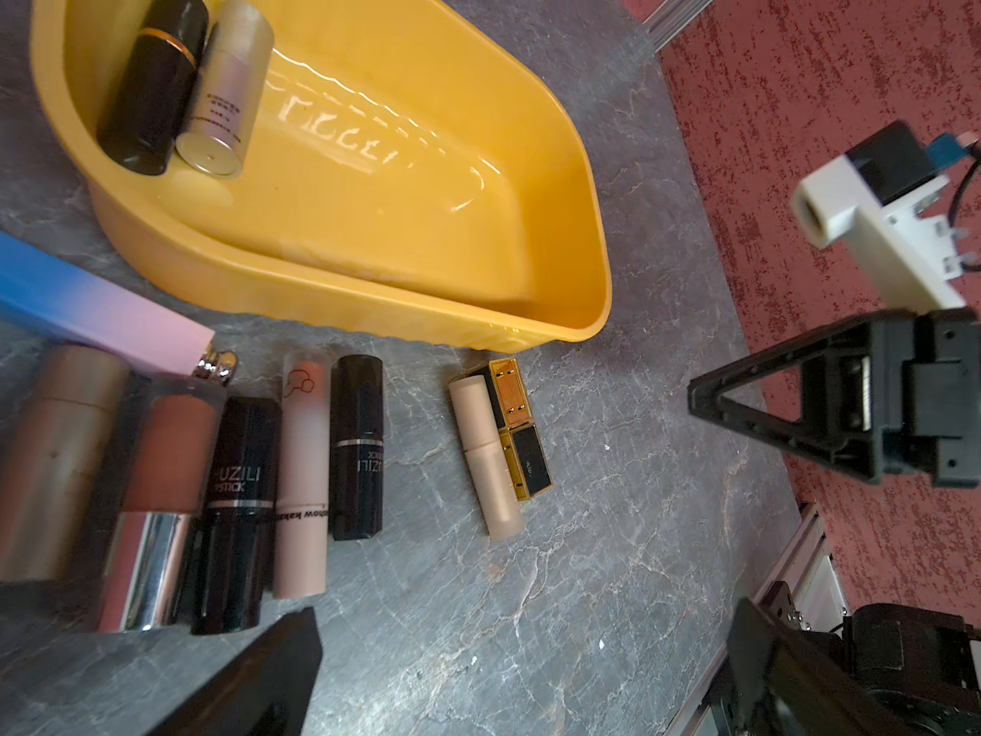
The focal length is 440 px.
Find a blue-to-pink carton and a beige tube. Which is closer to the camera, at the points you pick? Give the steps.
Blue-to-pink carton: pixel (59, 291), depth ≈ 13.5 cm
Beige tube: pixel (491, 463), depth ≈ 23.9 cm
Comparison: 13.5 < 23.9
Closer: blue-to-pink carton
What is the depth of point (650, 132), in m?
0.561
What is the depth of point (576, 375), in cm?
33.6
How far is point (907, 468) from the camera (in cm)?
18.5
